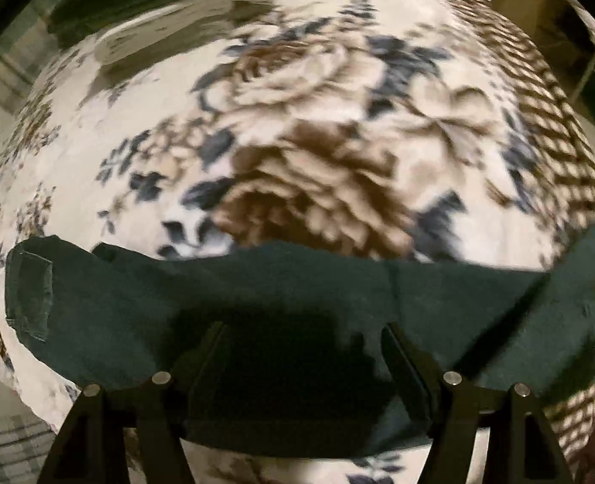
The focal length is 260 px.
Out of the spot at pixel 223,197 and the spot at pixel 216,36, closest to the camera is the spot at pixel 223,197.
Looking at the spot at pixel 138,123 and the spot at pixel 352,209, the one further back is the spot at pixel 138,123.
The difference in camera distance, the spot at pixel 117,127 minus the spot at pixel 395,168, is 7 centimeters.
The spot at pixel 303,229 appears at a camera distance of 19 centimeters.
The spot at pixel 352,209 lies at a distance from the spot at pixel 395,168 of about 5 centimeters.
